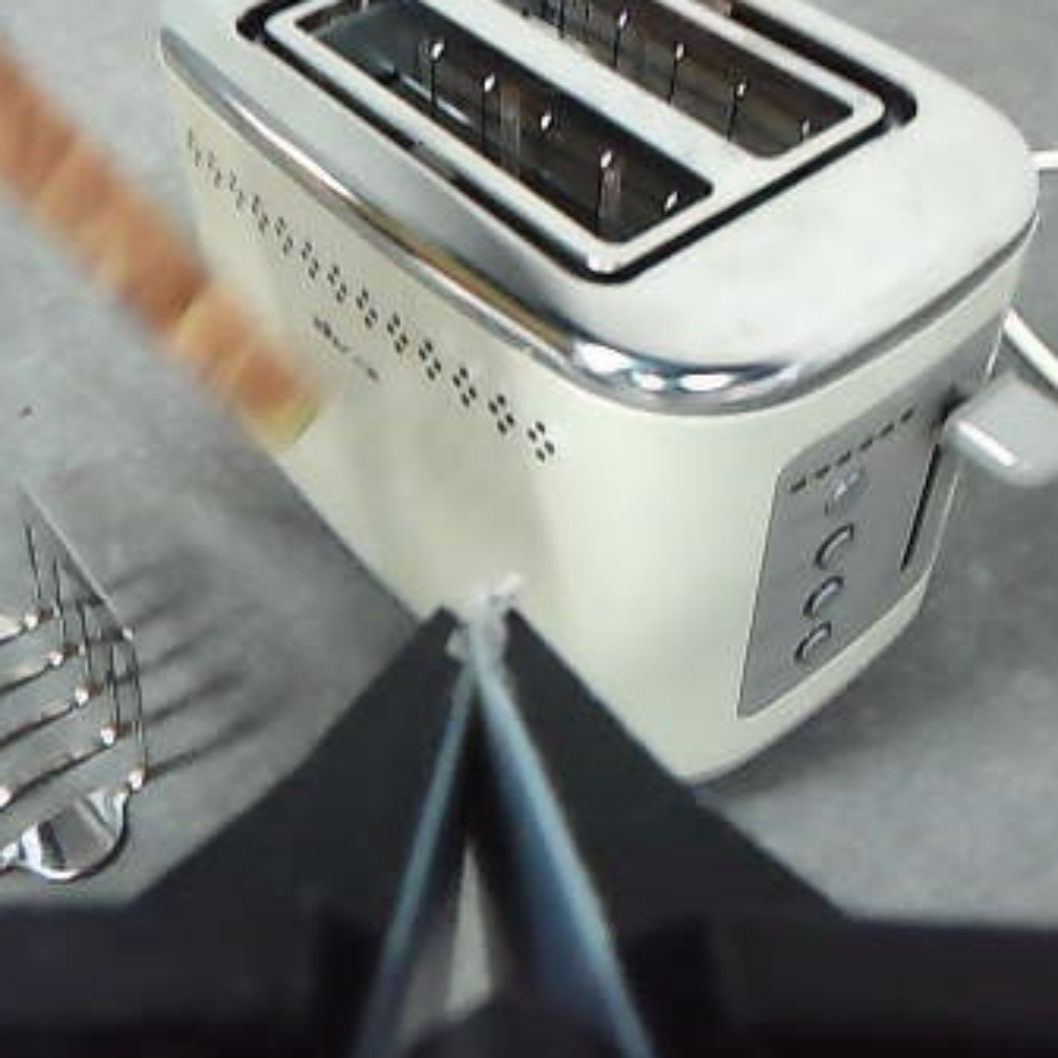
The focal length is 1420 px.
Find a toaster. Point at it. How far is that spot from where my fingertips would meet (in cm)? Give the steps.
Where the fingertips would meet: at (492, 637), depth ≈ 13.4 cm
Toaster: at (634, 256), depth ≈ 32.8 cm
Ahead = object depth − fingertip depth = 32.8 − 13.4 = 19.4 cm
Right of the fingertips ≈ 3.3 cm
Down from the fingertips ≈ -5.1 cm
Total distance = √(ahead² + right² + down²) = √(19.4² + 3.3² + (-5.1)²) = 20.3 cm
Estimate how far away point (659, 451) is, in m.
0.316
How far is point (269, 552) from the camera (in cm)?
49.8
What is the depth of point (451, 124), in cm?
42.1
